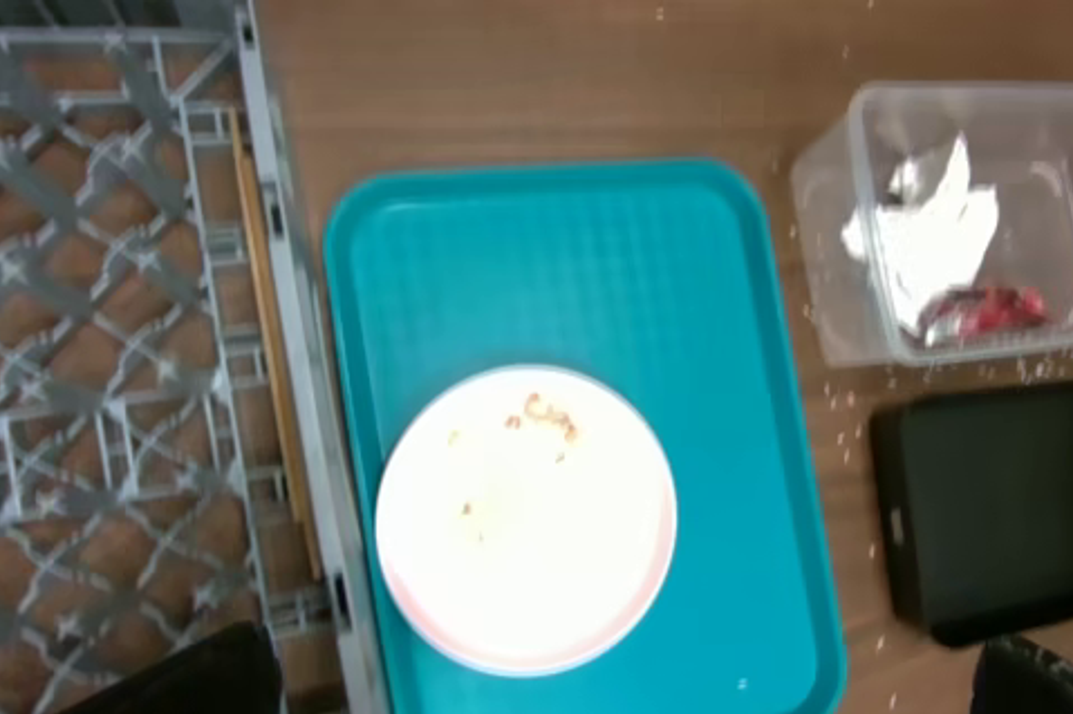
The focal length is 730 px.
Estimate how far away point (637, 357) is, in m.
0.505
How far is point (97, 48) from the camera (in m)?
0.406
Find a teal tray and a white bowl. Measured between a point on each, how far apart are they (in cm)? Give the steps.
Teal tray: at (590, 269), depth ≈ 50.0 cm
White bowl: at (525, 518), depth ≈ 46.0 cm
Gap in the image plane ≈ 16.9 cm
Depth gap = 50.0 - 46.0 = 4.0 cm
Straight-line distance = sqrt(gap in the image plane^2 + depth gap^2) = sqrt(16.9^2 + 4.0^2) = 17.4 cm
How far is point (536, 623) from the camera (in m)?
0.459
